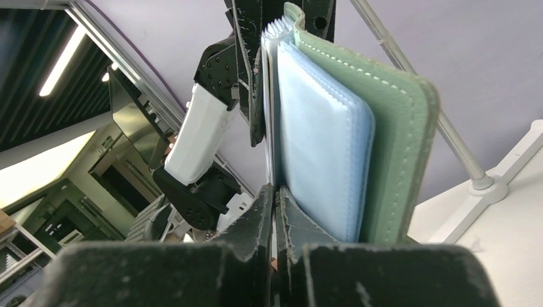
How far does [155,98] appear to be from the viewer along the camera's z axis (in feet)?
2.546

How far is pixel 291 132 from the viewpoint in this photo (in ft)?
0.364

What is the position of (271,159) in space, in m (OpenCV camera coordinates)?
(0.000, 0.003, 0.139)

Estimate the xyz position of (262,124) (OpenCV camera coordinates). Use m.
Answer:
(-0.005, -0.016, 0.166)

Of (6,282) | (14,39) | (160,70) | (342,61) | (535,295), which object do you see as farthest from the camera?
(6,282)

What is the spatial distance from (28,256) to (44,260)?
14.2 centimetres

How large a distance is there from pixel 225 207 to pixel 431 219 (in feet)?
1.412

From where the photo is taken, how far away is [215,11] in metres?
0.660

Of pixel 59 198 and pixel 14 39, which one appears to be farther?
pixel 59 198

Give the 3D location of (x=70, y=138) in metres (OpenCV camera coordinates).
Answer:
(-2.813, -0.210, 4.168)

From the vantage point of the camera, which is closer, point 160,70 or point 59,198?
point 160,70

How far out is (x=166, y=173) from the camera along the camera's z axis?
1.503 feet

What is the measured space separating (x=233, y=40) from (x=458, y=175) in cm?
59.6

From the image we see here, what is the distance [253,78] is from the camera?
0.580 ft

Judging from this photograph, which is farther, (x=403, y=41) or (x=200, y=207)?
(x=403, y=41)

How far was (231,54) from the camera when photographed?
30.7 centimetres

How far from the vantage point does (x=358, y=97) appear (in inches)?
2.94

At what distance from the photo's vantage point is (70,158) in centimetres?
472.0

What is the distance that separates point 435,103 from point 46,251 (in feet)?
12.928

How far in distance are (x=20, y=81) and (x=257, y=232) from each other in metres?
3.663

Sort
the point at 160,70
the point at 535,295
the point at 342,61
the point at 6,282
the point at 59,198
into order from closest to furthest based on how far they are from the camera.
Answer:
the point at 342,61 → the point at 535,295 → the point at 160,70 → the point at 6,282 → the point at 59,198

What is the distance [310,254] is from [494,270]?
21.15 inches

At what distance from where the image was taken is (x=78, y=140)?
443.2 centimetres
